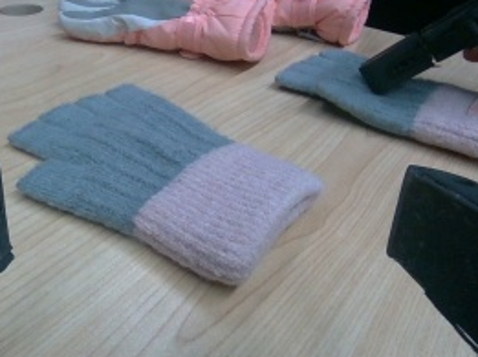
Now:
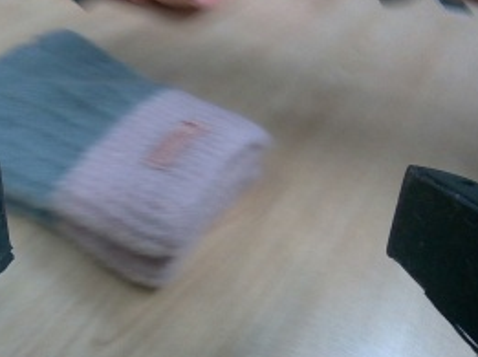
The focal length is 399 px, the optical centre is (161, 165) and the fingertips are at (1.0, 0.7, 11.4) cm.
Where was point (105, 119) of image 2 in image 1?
[174, 162]
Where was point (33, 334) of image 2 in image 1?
[118, 329]
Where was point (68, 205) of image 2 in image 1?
[150, 233]
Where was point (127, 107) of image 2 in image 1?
[194, 153]
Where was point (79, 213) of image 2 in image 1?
[161, 239]
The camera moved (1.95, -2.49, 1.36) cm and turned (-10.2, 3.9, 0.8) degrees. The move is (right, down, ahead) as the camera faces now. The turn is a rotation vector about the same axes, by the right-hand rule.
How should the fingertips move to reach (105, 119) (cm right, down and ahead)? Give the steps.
In image 1: (174, 162)
Lens distortion: small
With the camera's turn undone = (174, 162) rotated by (10.2, -3.9, -0.8) degrees = (146, 90)
Shift in x = 146 − 105 = 41 px
Pixels from centre = 146 − 161 = -15 px
Depth = (focal length × move right − pixels from centre × move ahead) ÷ shift = (399 × 1.95 − (-15) × 1.36) ÷ 41 = (778.05 − (-20.4)) ÷ 41 = 798.45 ÷ 41 = 19.5 cm
Right of the camera = (x − centre x) × depth ÷ focal length = (105 − 161) × 19.5 ÷ 399 = -2.7 cm
Down from the camera = (y − centre y) × depth ÷ focal length = (119 − 165) × 19.5 ÷ 399 = -2.2 cm
Offset = (right, down, depth) − fingertips = (-2.7, -2.2, 19.5) − (1.0, 0.7, 11.4) = (-3.7, -2.9, 8.1) cm
Is that point where the fingertips would close? no
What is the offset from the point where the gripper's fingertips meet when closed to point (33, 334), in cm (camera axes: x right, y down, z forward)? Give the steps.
In image 1: (118, 329)
Lens distortion: small
With the camera's turn undone = (118, 329) rotated by (10.2, -3.9, -0.8) degrees = (95, 253)
Shift in y = 253 − 334 = -81 px
Pixels from centre = 253 − 165 = 88 px
Depth = (focal length × move down − pixels from centre × move ahead) ÷ shift = (399 × (-2.49) − 88 × 1.36) ÷ (-81) = (-993.51 − 119.68) ÷ (-81) = -1113.19 ÷ (-81) = 13.7 cm
Right of the camera = (x − centre x) × depth ÷ focal length = (33 − 161) × 13.7 ÷ 399 = -4.4 cm
Down from the camera = (y − centre y) × depth ÷ focal length = (334 − 165) × 13.7 ÷ 399 = 5.8 cm
Offset = (right, down, depth) − fingertips = (-4.4, 5.8, 13.7) − (1.0, 0.7, 11.4) = (-5.4, 5.1, 2.3) cm
Is that point where the fingertips would close? no
